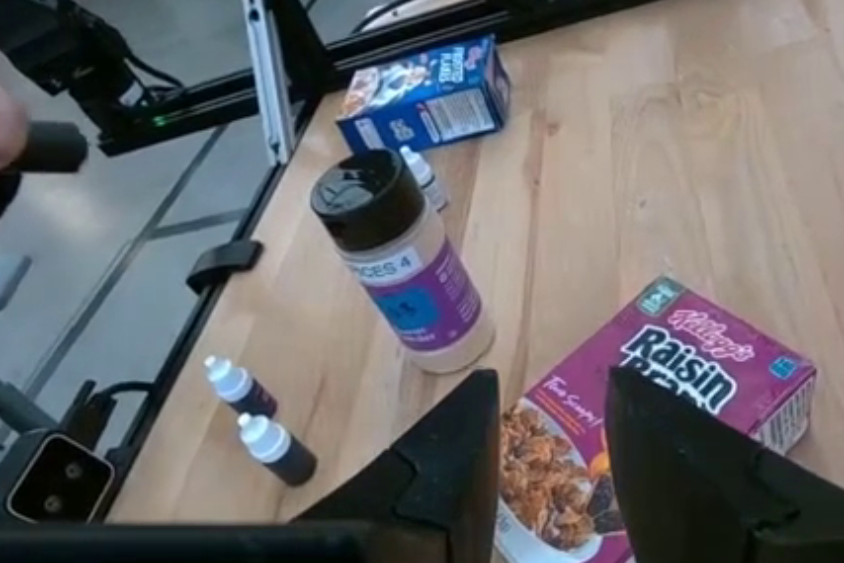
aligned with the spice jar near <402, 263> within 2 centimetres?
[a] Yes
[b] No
[b]
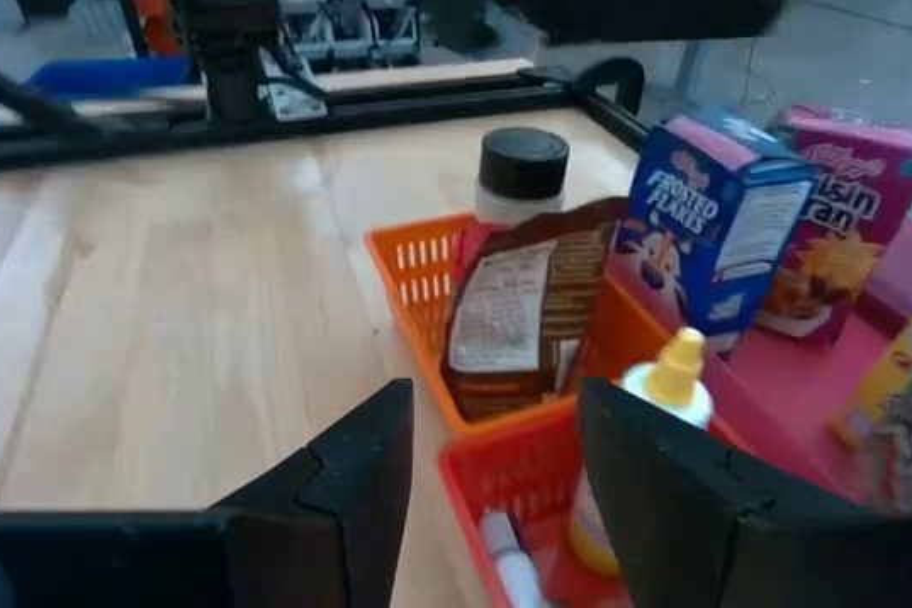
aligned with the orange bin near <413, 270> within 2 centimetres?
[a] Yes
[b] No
[b]
